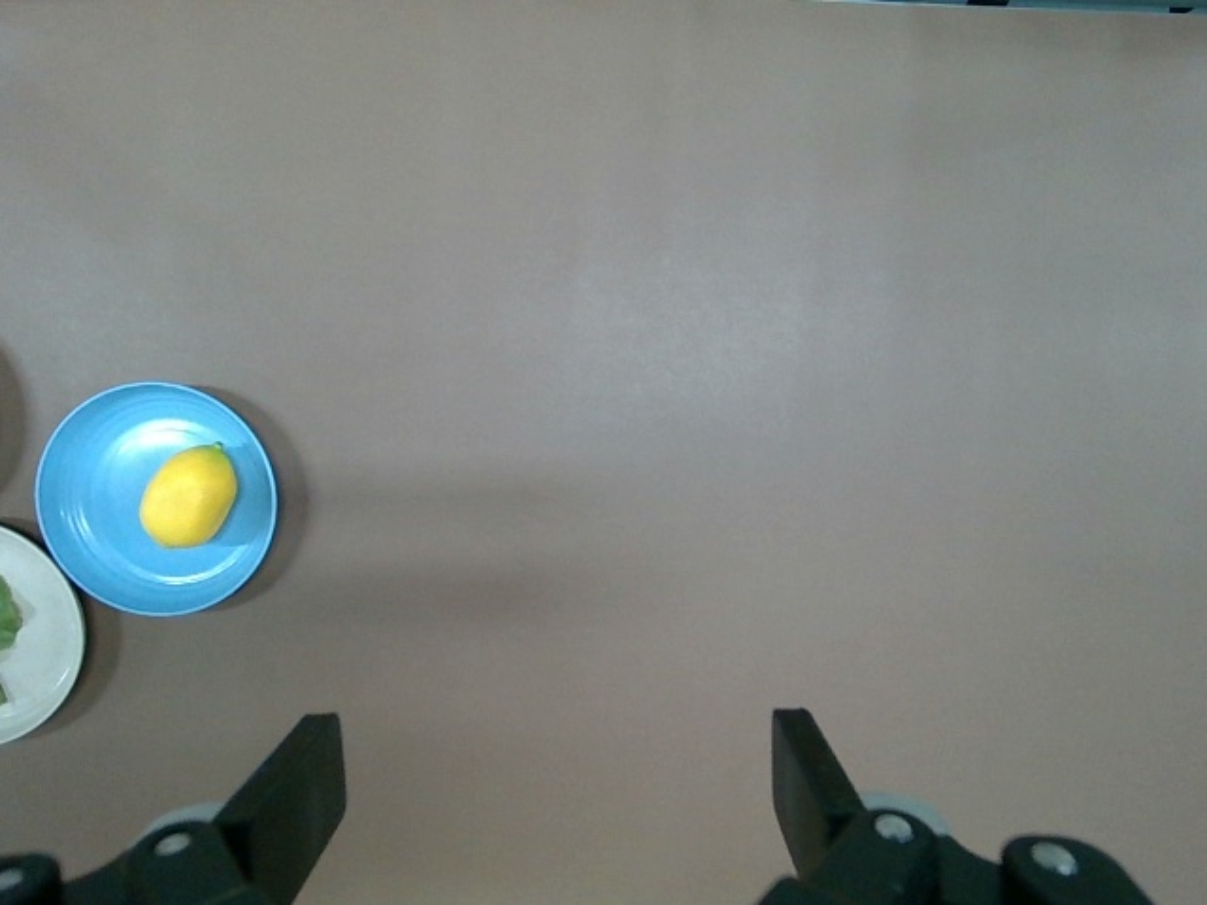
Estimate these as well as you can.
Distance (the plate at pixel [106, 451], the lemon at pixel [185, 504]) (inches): 4.4
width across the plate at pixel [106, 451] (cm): 19.3
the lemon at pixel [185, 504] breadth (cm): 8.4
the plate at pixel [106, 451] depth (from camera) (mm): 618
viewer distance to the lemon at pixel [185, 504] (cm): 57.6
